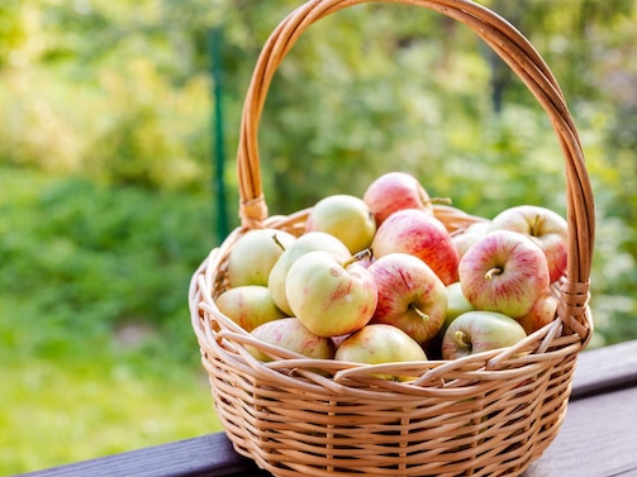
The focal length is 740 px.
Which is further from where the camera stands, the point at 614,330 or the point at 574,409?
the point at 614,330

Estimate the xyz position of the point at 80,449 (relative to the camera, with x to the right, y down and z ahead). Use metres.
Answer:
(-0.62, 0.55, 1.93)

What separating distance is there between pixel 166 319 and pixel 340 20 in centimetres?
126

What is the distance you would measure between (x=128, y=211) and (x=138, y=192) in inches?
8.6

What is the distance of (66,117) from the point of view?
3898 mm

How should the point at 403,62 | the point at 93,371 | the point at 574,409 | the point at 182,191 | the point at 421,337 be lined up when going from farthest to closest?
the point at 182,191 → the point at 403,62 → the point at 93,371 → the point at 574,409 → the point at 421,337

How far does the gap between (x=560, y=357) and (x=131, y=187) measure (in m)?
3.05

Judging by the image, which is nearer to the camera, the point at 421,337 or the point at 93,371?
the point at 421,337

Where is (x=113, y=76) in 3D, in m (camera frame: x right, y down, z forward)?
(-0.97, -0.77, 3.54)

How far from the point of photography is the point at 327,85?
2.69 meters

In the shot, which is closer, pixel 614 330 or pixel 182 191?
pixel 614 330

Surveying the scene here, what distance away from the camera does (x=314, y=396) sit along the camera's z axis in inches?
26.6

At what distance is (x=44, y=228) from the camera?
126 inches

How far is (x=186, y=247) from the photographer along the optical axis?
9.99ft

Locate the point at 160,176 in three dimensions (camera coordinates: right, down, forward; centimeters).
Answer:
(-74, -29, 346)

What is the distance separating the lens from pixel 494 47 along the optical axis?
29.4 inches

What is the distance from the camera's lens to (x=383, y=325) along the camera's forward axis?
77 centimetres

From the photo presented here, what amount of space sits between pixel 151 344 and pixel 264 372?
1.87 metres

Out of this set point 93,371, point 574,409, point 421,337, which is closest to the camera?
point 421,337

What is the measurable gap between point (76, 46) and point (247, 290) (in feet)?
8.74

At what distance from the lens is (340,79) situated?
2.69 meters

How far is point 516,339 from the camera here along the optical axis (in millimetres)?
762

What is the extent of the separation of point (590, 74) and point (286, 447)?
320 centimetres
